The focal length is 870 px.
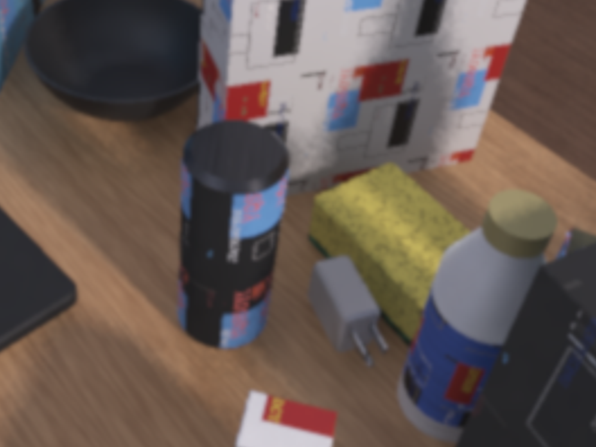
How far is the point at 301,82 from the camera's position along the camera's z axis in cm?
52.3

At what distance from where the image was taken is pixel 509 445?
401 millimetres

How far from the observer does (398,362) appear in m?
0.515

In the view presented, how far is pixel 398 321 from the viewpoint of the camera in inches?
20.46

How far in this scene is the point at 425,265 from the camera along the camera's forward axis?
514 millimetres

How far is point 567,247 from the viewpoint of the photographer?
54.0 centimetres

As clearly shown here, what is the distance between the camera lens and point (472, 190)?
24.43 inches

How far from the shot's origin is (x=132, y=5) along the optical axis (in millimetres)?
670

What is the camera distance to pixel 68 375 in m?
0.481
